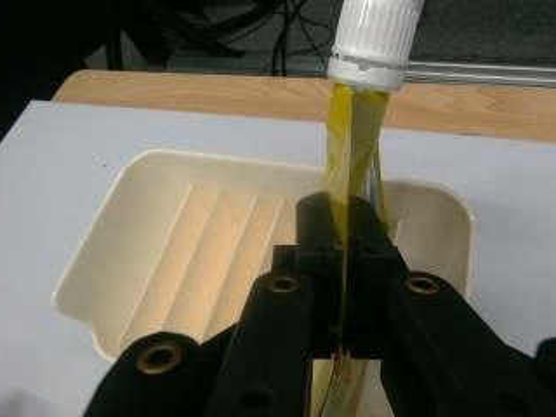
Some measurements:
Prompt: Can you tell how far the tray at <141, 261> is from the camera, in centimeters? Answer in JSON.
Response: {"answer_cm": 28.9}

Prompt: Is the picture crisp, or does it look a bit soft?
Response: It looks a bit soft and grainy, without much fine detail.

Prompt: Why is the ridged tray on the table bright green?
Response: It isn't green; it's cream-coloured.

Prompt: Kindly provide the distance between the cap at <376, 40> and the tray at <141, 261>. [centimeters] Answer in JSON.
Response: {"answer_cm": 25.2}

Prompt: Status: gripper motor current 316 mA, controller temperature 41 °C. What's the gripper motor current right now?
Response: 316 mA

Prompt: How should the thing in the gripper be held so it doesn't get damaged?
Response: Gently but firmly, without crushing it.

